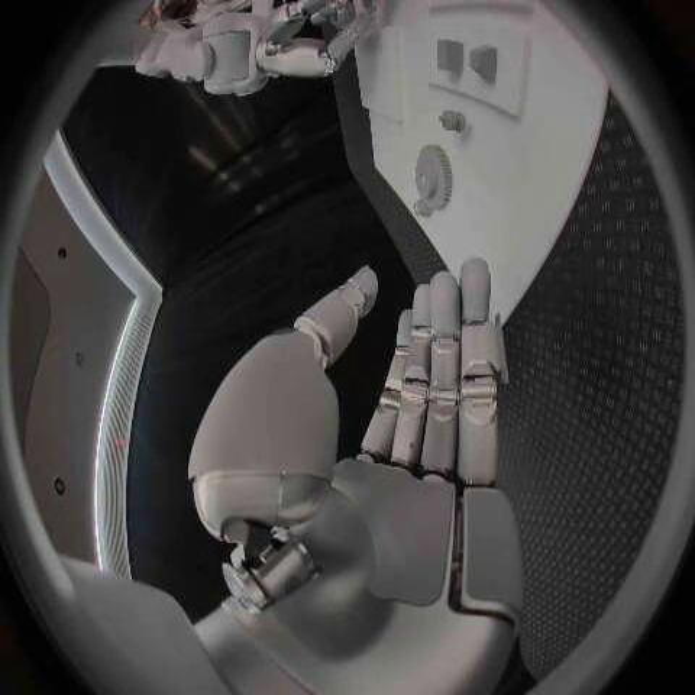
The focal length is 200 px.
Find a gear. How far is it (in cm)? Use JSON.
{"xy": [432, 180], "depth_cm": 17.4}
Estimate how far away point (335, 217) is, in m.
1.19
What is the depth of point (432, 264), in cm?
29.1
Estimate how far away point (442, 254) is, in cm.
24.2
